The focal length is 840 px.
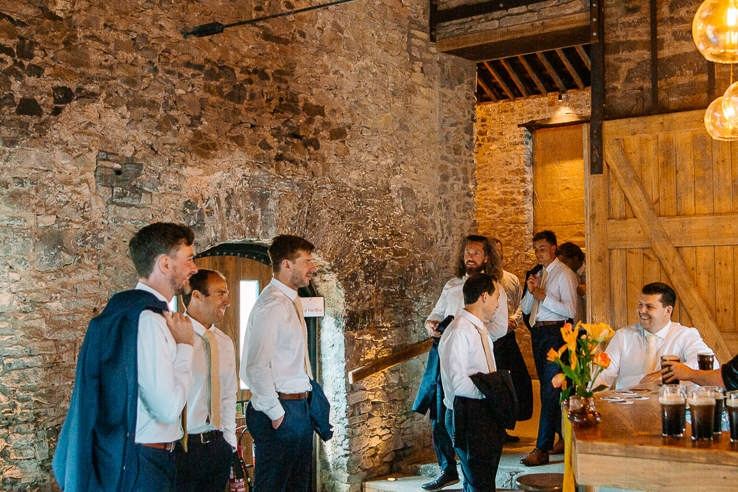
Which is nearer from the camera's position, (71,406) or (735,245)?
(71,406)

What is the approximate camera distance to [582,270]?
12051 mm

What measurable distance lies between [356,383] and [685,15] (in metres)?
4.19

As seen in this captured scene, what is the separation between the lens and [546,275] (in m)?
6.84

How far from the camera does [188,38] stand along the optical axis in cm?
630

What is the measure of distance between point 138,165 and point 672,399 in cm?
428

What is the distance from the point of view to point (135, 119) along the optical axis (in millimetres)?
5913

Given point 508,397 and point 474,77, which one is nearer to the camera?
point 508,397

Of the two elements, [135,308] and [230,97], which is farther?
[230,97]

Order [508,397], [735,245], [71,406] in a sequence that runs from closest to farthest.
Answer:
[71,406], [508,397], [735,245]

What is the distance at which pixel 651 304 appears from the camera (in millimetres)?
4534

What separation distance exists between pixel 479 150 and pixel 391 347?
6.40 metres

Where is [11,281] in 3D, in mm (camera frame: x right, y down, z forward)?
(-2060, 214, 5215)

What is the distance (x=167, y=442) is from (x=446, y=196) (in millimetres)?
5481

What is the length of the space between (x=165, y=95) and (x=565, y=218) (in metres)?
7.77

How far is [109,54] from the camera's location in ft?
19.1

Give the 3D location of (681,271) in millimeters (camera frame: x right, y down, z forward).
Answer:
(2531, 203, 6527)

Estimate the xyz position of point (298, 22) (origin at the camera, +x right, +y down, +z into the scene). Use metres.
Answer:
(-0.55, -1.84, 7.13)

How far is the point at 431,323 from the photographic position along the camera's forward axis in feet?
21.8

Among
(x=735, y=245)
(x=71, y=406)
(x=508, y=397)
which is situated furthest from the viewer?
(x=735, y=245)

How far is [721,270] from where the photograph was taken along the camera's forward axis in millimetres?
6369

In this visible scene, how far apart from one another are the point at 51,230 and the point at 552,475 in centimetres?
337

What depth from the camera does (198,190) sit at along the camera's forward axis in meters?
6.25
